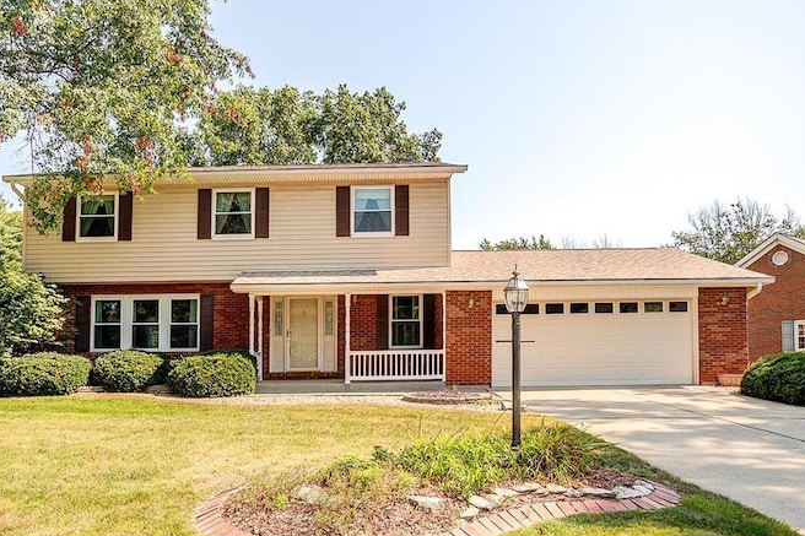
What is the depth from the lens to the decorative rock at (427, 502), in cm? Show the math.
Edge pixels: (409, 500), (445, 502)
Real span parallel to the image plane ≈ 27.4 cm
Span in the image = √((445 - 409)² + (502 - 500)²) = 36 px
Focal length ≈ 630 px
Distance from the camera = focal length · real span / span in the image = 630 · 27.4 / 36 = 479.5 cm
